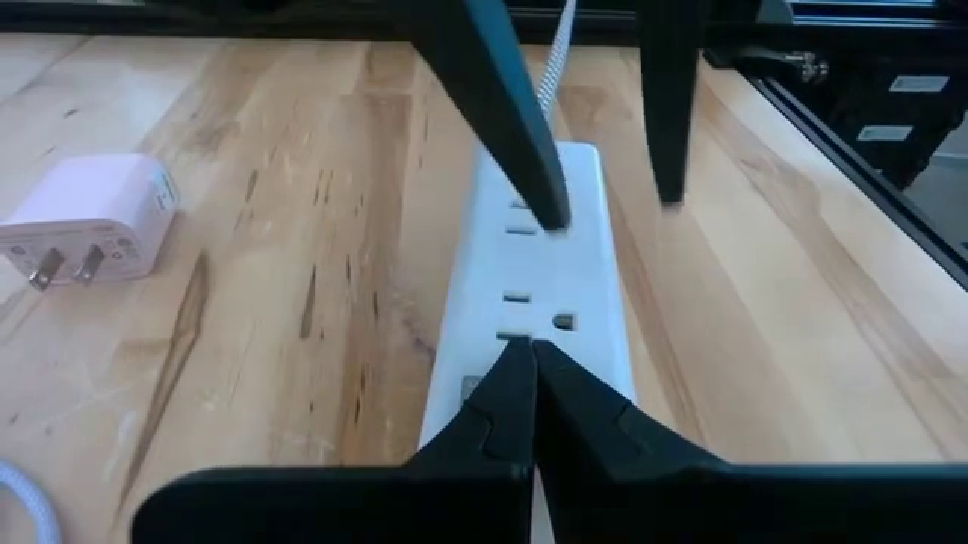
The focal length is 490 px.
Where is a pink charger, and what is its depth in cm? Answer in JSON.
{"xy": [91, 225], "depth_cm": 17.4}
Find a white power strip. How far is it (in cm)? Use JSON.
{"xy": [533, 287], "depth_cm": 11.8}
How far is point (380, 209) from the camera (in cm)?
22.9
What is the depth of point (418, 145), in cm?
27.1
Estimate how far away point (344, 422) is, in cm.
15.2
